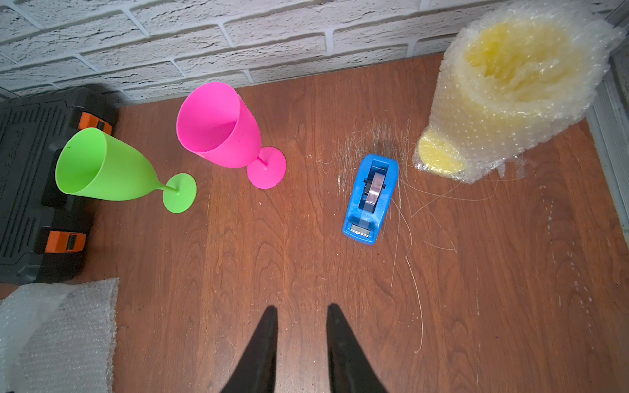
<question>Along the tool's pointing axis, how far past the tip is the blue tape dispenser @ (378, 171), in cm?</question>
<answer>23.4 cm</answer>
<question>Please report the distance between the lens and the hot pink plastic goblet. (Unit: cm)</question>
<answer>29.9 cm</answer>
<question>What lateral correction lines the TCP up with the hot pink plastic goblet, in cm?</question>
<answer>12.0 cm to the left</answer>
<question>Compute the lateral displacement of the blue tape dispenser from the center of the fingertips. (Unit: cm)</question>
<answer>10.5 cm to the right</answer>
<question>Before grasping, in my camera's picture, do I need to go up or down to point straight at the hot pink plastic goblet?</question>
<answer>up</answer>
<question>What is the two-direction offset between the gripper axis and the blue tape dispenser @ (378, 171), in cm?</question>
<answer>10.5 cm to the right / 2.7 cm down</answer>
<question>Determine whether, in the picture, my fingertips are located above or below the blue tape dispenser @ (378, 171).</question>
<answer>below</answer>
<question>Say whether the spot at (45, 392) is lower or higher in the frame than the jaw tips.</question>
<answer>lower</answer>
